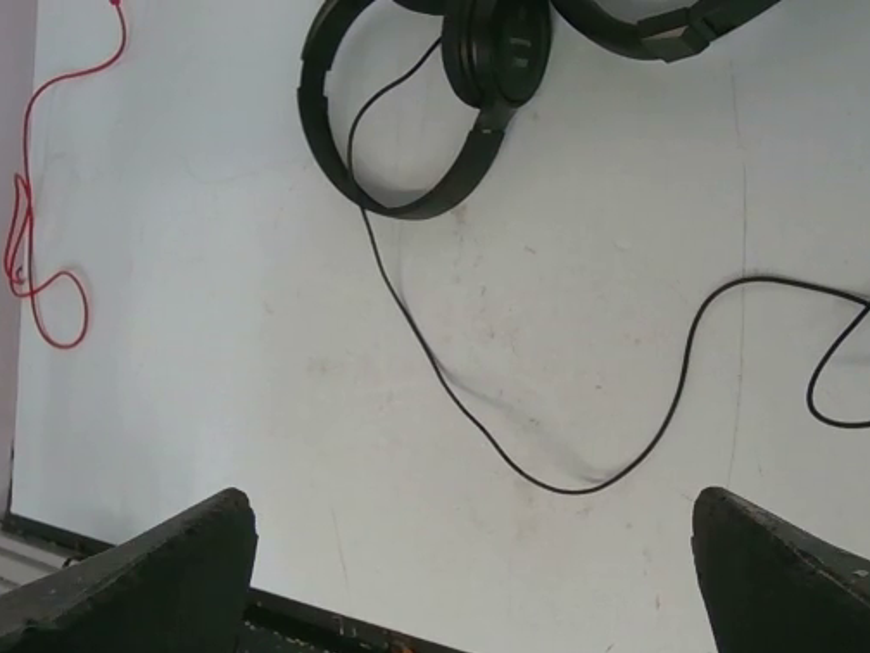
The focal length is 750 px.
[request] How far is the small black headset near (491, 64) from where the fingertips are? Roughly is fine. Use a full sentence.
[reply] The Euclidean distance from the gripper fingertips to the small black headset near (491, 64) is 31cm.
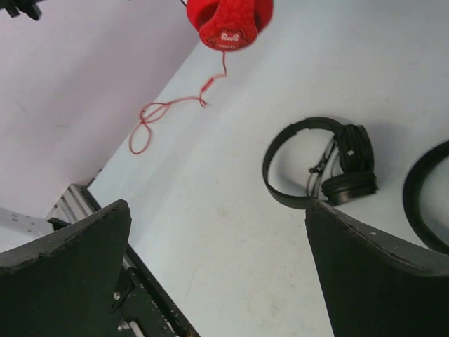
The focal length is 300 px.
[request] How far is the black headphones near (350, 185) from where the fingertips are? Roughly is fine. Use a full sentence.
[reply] The Euclidean distance from the gripper fingertips to the black headphones near (350, 185) is 28cm.
